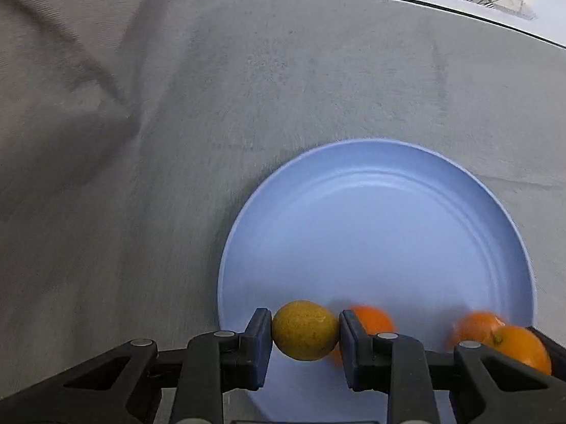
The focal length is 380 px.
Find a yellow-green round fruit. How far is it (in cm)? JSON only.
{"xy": [305, 328], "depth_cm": 13.0}
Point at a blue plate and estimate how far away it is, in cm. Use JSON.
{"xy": [379, 222], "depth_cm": 23.8}
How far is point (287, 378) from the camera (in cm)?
20.0
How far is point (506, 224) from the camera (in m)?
0.228
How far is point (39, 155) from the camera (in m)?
0.151
